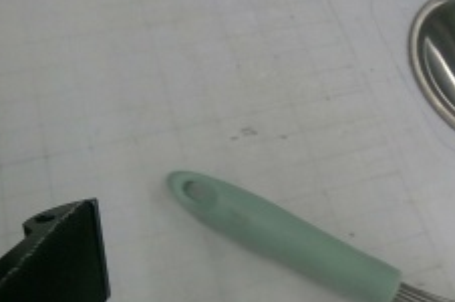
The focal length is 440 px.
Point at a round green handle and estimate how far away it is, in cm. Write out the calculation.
Position in the image: (234, 212)
Endpoints: (167, 178), (396, 293)
Span in the image = √((396 - 167)² + (293 - 178)²) = 256 px
Real span ≈ 12.8 cm
Distance from the camera = focal length · real span / span in the image = 440 · 12.8 / 256 = 22.0 cm
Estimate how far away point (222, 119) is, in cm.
25.9
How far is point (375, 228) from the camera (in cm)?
24.4
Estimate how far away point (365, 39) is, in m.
0.30
